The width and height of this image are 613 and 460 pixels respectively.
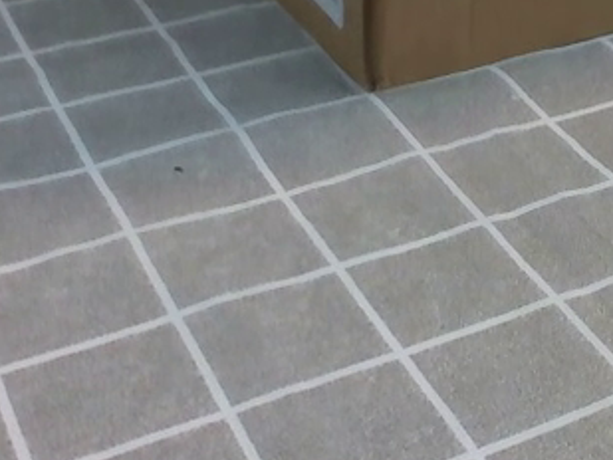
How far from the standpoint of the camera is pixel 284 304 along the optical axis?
337 millimetres

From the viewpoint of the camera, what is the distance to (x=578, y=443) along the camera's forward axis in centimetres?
29.1

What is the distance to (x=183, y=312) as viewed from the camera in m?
0.336

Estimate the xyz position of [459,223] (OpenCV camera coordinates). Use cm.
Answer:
(4.6, -0.2, 36.4)

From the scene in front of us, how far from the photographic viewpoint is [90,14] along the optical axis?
0.476 m

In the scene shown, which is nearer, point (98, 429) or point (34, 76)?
point (98, 429)

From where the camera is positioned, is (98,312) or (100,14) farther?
(100,14)

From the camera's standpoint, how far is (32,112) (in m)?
0.421

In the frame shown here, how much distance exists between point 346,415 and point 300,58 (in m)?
0.180

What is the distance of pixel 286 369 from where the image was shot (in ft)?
1.038

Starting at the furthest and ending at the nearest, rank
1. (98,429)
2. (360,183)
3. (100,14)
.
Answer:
(100,14) → (360,183) → (98,429)

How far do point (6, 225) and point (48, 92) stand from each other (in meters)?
0.076

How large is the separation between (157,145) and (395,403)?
0.141 metres

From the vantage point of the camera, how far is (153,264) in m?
0.353

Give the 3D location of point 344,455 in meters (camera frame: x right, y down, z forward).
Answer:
(0.009, 0.055, 0.292)

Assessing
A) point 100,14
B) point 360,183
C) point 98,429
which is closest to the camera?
point 98,429

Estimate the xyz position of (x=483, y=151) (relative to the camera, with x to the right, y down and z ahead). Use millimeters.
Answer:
(58, -26, 393)

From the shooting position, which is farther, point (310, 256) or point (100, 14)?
point (100, 14)

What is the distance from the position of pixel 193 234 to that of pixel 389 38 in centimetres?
10.3

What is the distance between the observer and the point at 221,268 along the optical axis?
0.350 meters

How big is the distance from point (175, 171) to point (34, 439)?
0.117 metres

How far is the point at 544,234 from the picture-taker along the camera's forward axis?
1.171ft
